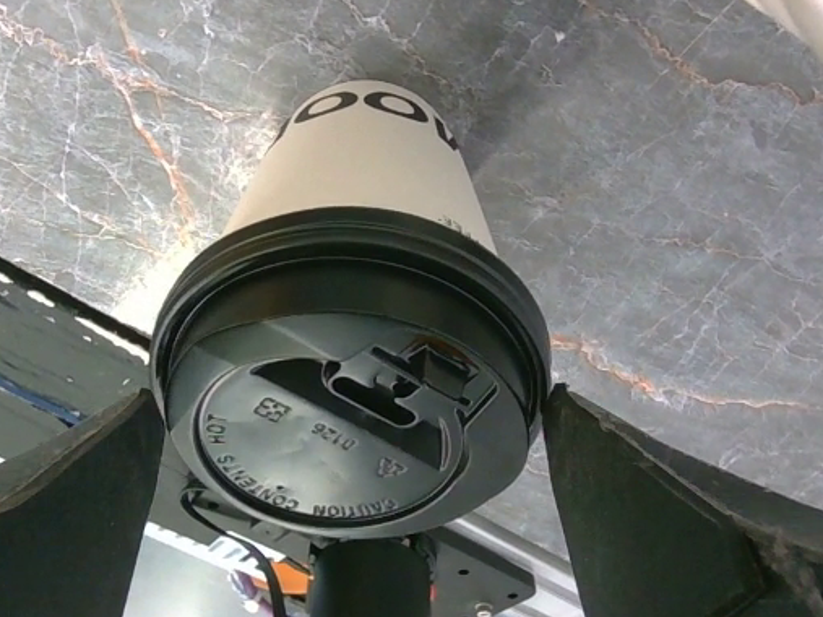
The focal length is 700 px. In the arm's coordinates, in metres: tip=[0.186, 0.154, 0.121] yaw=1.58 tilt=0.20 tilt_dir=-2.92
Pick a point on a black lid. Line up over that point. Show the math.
Black lid: at (349, 341)
Where the gripper would land: (351, 406)
Gap right in the picture ≈ 0.000 m
Gap up in the picture ≈ 0.023 m
Picture right, in the arm's axes = (cos(yaw), sin(yaw)) = (cos(1.58), sin(1.58)) = (-0.009, 1.000)
Picture up, in the arm's axes = (-sin(yaw), cos(yaw)) = (-1.000, -0.009)
Move = gap right × picture right + gap up × picture up = 0.000 × (-0.009, 1.000) + 0.023 × (-1.000, -0.009) = (-0.023, 0.000) m
New position = tip + move = (0.186, 0.154) + (-0.023, 0.000) = (0.163, 0.154) m
Length of the move = √((-0.023)² + 0.000²) = 0.023 m
Lined up before the move (within 0.02 m)? 0.023 ≥ 0.02, so no
